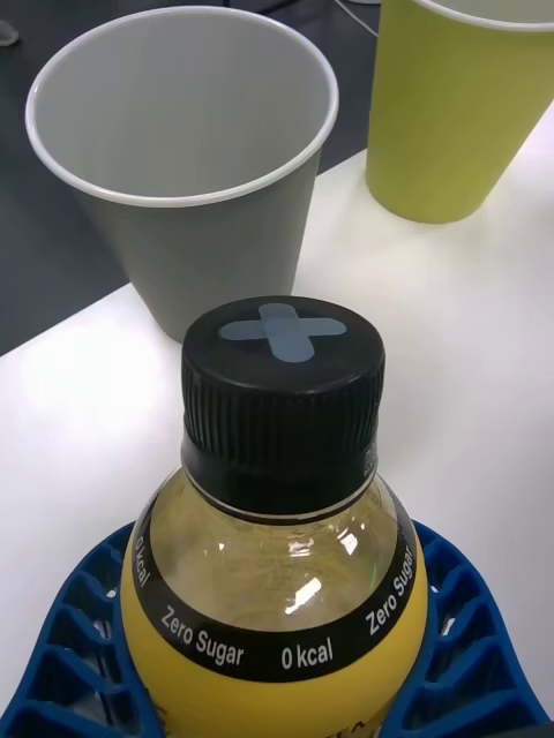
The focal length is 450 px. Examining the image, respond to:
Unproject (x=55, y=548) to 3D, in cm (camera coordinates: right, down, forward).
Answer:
(-18.9, 15.3, 38.7)

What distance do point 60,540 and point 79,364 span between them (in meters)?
0.171

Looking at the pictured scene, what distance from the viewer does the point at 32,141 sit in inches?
10.79

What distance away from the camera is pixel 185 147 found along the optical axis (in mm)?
440

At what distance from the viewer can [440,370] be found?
0.465 metres

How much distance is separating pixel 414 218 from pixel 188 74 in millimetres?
302

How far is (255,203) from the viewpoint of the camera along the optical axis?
0.278 meters

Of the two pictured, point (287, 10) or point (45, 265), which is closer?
point (45, 265)

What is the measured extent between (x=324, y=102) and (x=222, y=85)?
134 millimetres

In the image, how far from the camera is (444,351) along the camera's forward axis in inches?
18.72

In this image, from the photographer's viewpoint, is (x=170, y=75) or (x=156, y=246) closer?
(x=156, y=246)

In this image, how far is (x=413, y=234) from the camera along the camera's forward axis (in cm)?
54.4

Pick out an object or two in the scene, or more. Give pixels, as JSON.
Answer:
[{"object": "black cap", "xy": [283, 388]}]

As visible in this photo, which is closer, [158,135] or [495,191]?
[158,135]

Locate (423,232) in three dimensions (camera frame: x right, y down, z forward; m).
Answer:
(0.179, -0.168, 0.546)

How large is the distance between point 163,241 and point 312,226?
298 millimetres

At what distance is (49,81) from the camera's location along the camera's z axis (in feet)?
1.031

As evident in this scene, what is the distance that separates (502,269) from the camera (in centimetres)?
52.3
